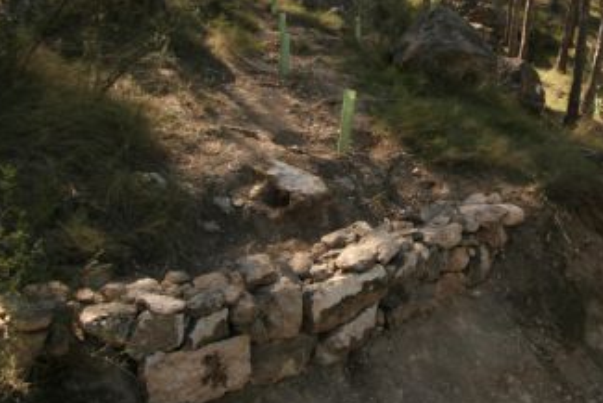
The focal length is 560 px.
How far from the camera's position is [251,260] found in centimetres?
455

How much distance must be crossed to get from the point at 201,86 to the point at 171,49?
1.62 metres

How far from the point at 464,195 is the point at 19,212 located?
4.50m

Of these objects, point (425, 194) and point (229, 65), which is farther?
point (229, 65)

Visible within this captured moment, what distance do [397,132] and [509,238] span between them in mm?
2403

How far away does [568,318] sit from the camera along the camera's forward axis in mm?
5579

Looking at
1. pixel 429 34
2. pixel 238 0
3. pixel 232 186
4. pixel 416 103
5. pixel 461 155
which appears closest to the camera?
pixel 232 186

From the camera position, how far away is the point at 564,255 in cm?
593

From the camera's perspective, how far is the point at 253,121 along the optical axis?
294 inches

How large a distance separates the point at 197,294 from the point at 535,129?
6.57 metres

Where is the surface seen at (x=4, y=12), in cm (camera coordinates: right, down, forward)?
(-379, -251, 791)

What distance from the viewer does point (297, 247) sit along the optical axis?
525 centimetres

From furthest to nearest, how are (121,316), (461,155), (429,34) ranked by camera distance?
(429,34) → (461,155) → (121,316)

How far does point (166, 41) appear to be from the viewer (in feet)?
26.7

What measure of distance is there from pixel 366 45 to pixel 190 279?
8.91 m

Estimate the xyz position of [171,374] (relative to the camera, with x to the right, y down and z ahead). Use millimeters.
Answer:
(-786, 1084, 3863)

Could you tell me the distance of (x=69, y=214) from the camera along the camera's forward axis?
4.82 metres

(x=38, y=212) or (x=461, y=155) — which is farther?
(x=461, y=155)

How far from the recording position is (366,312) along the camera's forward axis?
470 cm

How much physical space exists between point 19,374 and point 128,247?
132cm

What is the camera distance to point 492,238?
5.65 metres

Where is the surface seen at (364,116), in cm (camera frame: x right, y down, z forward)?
(97, -129, 827)
